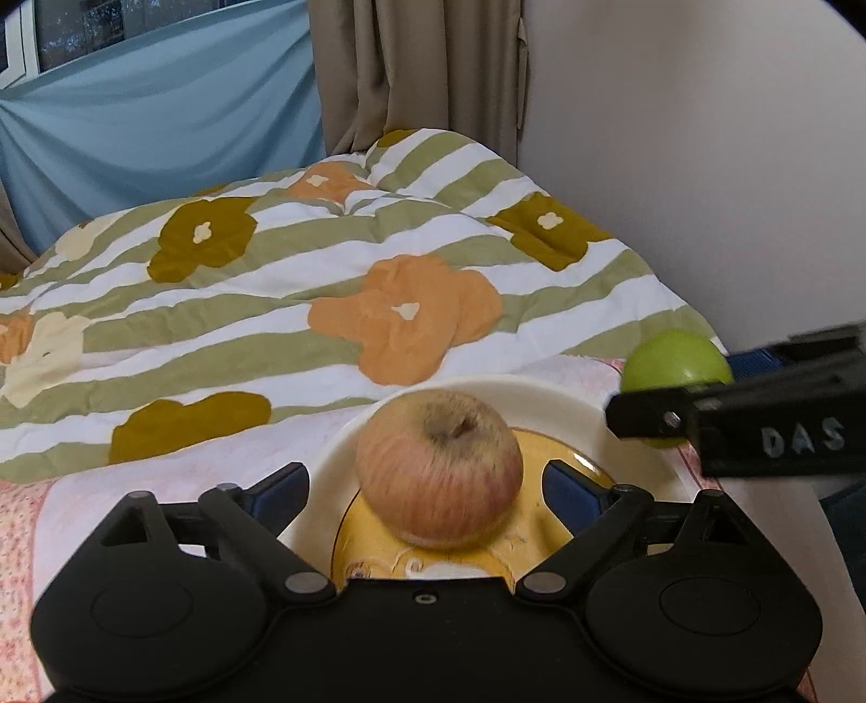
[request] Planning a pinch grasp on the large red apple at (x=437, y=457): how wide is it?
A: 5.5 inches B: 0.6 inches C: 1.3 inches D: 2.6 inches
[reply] D: 2.6 inches
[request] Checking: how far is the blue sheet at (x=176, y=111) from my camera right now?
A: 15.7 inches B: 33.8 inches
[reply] B: 33.8 inches
